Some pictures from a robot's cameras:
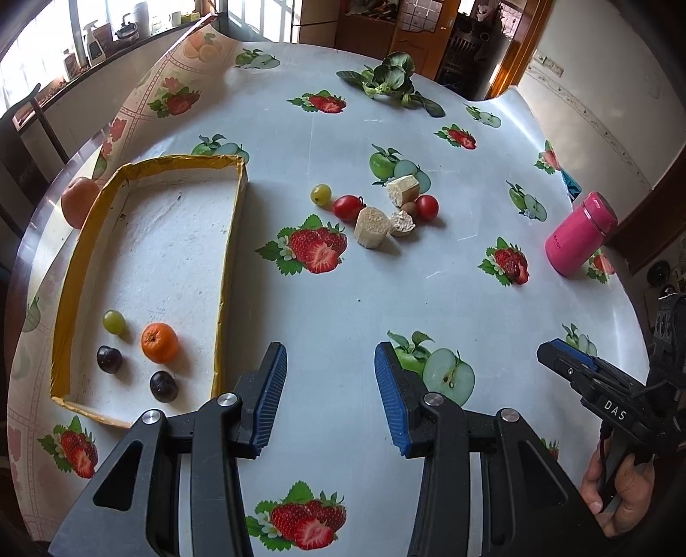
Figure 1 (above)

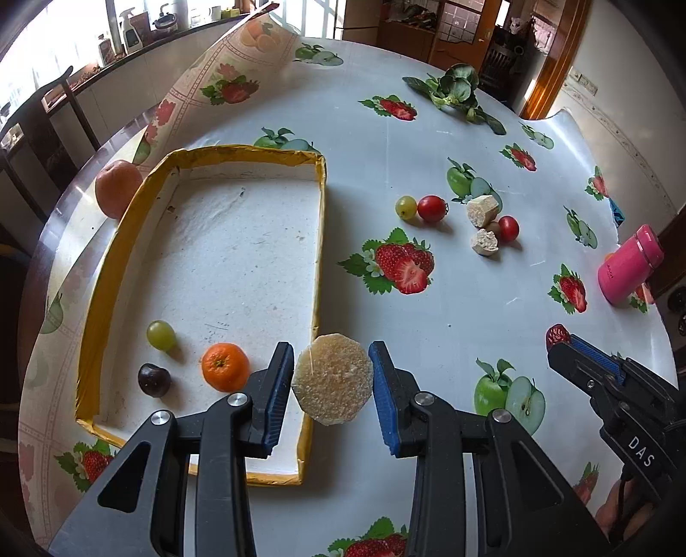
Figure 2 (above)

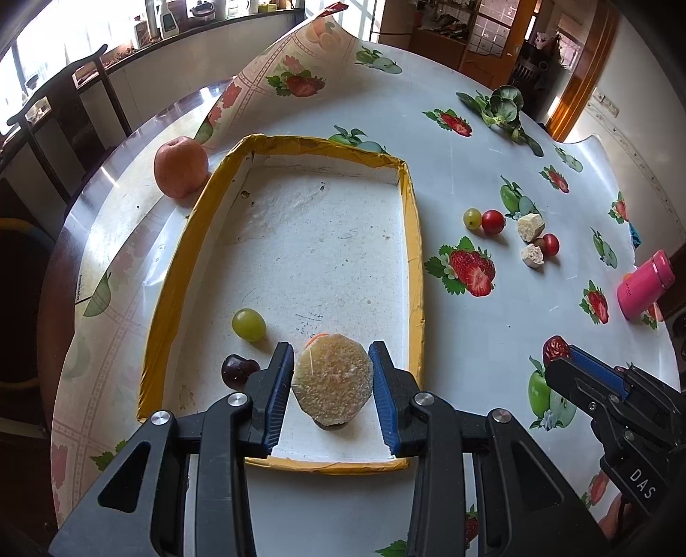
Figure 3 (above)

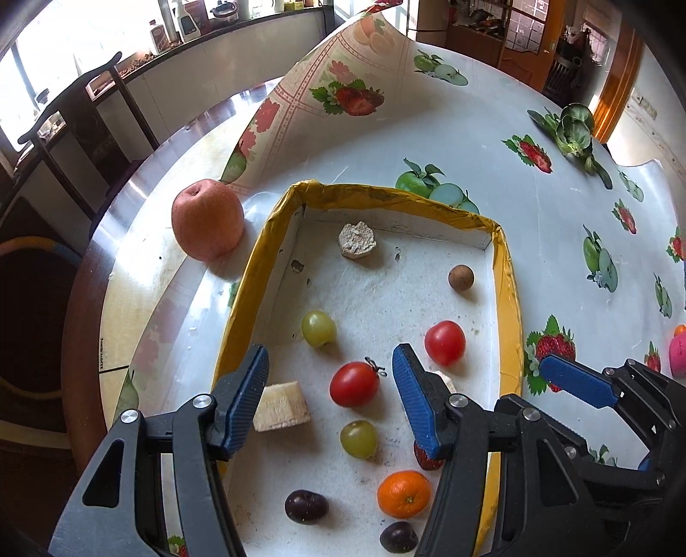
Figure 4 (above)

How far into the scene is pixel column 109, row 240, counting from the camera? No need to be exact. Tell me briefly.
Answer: Around 31cm.
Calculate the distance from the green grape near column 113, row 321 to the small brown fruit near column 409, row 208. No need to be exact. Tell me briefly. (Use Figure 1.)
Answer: About 34cm apart.
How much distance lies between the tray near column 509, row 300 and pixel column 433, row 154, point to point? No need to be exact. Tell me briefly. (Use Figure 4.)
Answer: Roughly 18cm in a straight line.
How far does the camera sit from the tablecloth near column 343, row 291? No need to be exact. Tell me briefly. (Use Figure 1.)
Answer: About 26cm.
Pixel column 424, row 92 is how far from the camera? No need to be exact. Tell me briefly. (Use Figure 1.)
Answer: Roughly 43cm.
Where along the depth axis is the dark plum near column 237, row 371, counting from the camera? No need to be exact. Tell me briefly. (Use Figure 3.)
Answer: 17cm.
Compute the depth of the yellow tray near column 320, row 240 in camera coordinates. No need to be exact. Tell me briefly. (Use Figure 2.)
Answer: Somewhere near 20cm.
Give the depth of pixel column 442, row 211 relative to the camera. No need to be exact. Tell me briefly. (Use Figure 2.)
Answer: Approximately 26cm.
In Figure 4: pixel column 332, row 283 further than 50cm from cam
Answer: No.
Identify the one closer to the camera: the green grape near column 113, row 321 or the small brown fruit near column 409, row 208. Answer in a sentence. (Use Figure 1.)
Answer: It looks like the green grape is nearer.
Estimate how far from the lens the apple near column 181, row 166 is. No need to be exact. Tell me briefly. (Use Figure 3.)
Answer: Roughly 24cm.
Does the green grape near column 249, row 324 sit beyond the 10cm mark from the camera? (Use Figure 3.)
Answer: Yes.
